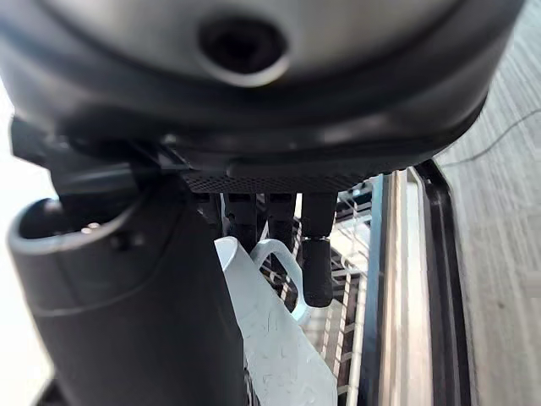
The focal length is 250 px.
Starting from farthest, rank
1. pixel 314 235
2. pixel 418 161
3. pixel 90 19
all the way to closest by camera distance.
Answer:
pixel 314 235
pixel 418 161
pixel 90 19

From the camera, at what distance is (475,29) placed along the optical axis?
42 mm

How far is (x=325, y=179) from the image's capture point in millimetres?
87

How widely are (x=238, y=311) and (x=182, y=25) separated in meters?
0.099

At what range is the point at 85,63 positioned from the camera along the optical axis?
0.134 feet

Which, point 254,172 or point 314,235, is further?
point 314,235

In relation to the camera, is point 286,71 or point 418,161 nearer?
point 286,71

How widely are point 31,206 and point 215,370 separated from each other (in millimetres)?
53

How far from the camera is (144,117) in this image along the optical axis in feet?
0.157

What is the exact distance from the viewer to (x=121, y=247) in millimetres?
46

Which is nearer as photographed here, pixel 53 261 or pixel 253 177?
pixel 53 261

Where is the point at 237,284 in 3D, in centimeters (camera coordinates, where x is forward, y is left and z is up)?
(10.7, 1.3, -3.0)

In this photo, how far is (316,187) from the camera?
0.303ft

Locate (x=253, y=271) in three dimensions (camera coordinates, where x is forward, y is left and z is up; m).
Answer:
(0.119, 0.008, -0.028)

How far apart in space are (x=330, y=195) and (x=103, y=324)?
10.8 centimetres

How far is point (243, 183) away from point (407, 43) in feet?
0.178

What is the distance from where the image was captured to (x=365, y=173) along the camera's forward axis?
0.069m

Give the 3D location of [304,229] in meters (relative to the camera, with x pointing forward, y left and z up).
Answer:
(0.156, -0.021, -0.011)

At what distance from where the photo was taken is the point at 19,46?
0.038m

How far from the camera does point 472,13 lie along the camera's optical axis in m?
0.040

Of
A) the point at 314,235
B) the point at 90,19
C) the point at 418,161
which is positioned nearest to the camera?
the point at 90,19

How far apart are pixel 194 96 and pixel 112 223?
0.027 m

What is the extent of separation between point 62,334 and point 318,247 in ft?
0.435
